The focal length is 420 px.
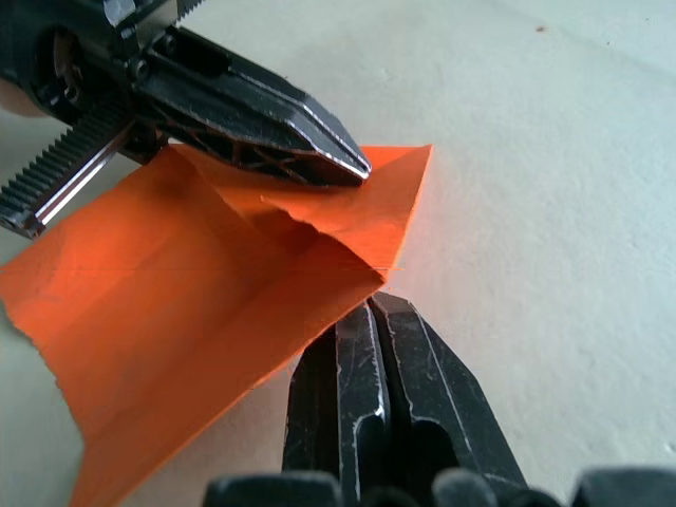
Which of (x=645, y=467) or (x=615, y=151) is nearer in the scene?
(x=645, y=467)

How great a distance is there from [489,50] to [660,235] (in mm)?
106

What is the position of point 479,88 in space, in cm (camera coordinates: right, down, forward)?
(5.9, -6.8, 17.1)

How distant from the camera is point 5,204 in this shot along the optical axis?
113 millimetres

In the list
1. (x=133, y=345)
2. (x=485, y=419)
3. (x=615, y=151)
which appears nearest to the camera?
(x=485, y=419)

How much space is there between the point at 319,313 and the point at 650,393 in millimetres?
91

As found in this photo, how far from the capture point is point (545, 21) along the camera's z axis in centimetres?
18.7

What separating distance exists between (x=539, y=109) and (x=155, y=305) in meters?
0.16

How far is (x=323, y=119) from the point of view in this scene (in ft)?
0.42

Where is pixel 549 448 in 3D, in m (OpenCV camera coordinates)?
(0.054, 0.050, 0.103)

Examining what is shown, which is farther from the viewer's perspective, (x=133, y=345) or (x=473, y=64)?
(x=473, y=64)

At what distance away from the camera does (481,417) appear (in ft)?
0.20

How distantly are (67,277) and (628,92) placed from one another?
21.8 centimetres

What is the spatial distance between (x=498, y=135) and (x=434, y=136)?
0.02 metres

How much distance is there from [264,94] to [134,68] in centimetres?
3.7

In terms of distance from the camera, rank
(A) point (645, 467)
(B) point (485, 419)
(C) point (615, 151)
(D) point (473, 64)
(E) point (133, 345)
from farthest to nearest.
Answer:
(D) point (473, 64) > (C) point (615, 151) > (E) point (133, 345) > (A) point (645, 467) > (B) point (485, 419)

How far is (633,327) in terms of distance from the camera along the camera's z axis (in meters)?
0.12

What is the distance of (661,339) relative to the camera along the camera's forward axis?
11.3cm

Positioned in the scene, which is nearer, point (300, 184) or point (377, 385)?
point (377, 385)

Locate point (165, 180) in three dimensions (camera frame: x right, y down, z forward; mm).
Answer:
(-63, -26, 150)

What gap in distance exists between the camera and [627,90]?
0.16m

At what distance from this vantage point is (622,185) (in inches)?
5.49

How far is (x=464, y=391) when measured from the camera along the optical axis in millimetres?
65
